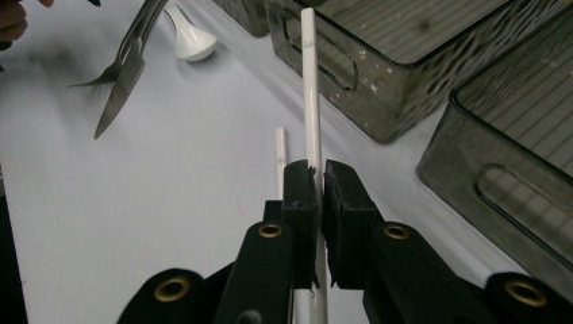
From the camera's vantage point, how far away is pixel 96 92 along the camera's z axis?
0.968 ft

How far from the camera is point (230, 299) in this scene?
48mm

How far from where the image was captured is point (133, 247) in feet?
0.670

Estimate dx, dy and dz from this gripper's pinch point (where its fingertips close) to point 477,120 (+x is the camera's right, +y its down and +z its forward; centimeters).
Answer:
(7.9, -2.5, 2.2)

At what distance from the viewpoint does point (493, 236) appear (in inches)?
6.64

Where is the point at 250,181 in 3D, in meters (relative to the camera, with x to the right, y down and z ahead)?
(-0.026, 0.015, 0.218)

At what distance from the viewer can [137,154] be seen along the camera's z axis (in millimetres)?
247

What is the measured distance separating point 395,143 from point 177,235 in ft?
0.557

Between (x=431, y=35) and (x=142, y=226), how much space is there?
0.296 m

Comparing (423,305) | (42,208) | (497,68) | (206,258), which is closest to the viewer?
(423,305)

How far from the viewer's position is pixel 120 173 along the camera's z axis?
23.9 centimetres

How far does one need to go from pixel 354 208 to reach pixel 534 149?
0.662 ft

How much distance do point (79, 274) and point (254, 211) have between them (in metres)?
0.128

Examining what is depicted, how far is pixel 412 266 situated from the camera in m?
0.057

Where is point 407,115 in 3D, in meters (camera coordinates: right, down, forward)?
(0.082, -0.032, 0.199)

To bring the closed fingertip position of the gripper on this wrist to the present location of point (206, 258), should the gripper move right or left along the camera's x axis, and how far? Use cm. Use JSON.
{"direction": "left", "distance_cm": 6.2}

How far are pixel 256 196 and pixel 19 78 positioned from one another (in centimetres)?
31.8

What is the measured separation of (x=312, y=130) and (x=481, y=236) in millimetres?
146

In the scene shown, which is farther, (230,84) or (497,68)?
(230,84)

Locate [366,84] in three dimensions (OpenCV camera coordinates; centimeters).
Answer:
(5.1, -4.9, 18.6)

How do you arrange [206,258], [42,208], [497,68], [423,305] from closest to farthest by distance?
[423,305], [497,68], [206,258], [42,208]

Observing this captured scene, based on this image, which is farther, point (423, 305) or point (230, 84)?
point (230, 84)

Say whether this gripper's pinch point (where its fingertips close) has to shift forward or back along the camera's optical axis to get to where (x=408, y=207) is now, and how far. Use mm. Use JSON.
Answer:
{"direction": "forward", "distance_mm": 79}

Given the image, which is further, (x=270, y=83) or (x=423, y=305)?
(x=270, y=83)

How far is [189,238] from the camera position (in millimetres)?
202

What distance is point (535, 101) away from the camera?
21.9 cm

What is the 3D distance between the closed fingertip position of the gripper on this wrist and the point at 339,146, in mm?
116
